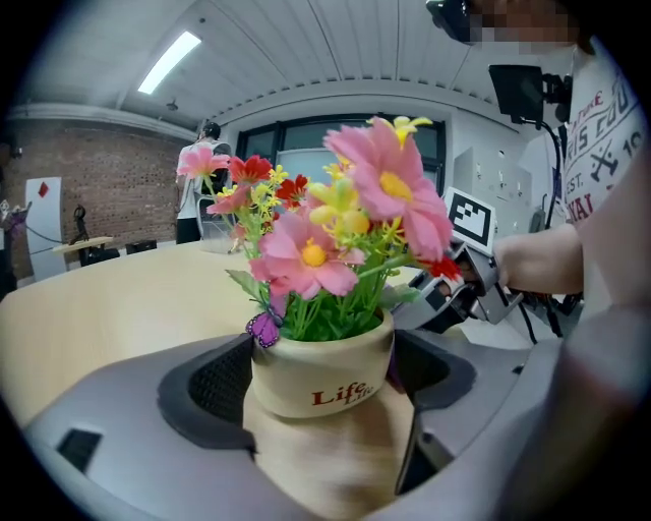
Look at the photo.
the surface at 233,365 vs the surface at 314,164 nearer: the surface at 233,365
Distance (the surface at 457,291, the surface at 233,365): 209 mm
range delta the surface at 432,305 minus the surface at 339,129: -1887 mm
